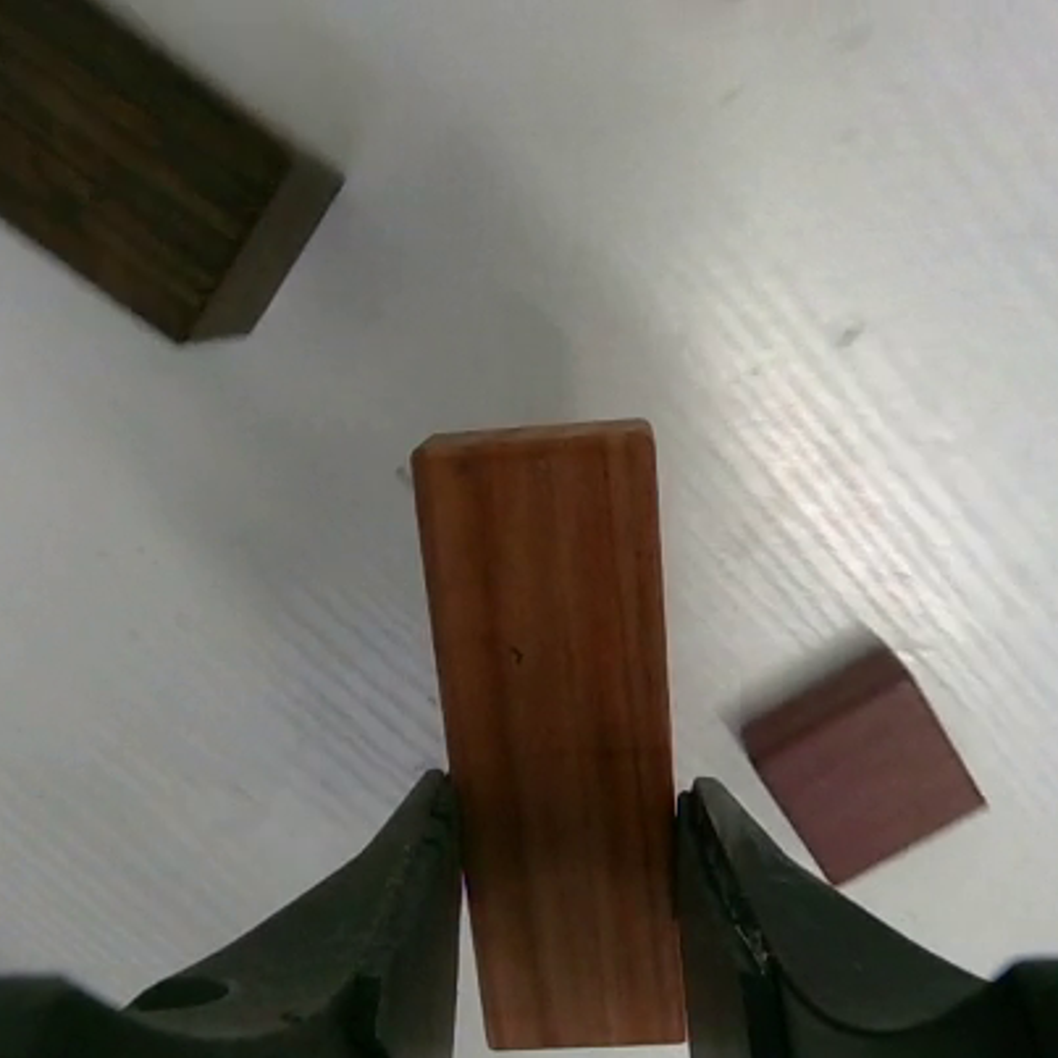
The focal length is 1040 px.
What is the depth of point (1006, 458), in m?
0.165
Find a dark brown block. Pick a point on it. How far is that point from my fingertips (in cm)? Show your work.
Where the fingertips would meet: pixel (571, 797), depth: about 14.9 cm
Dark brown block: pixel (854, 757), depth: about 16.8 cm
Forward = object depth - fingertip depth = 16.8 - 14.9 = 1.9 cm
Right of the fingertips: about 4.6 cm
Down from the fingertips: about -0.3 cm
Total distance = sqrt(forward^2 + right^2 + down^2) = sqrt(1.9^2 + 4.6^2 + (-0.3)^2) = 5.0 cm
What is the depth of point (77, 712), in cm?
18.0
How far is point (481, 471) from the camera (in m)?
0.119
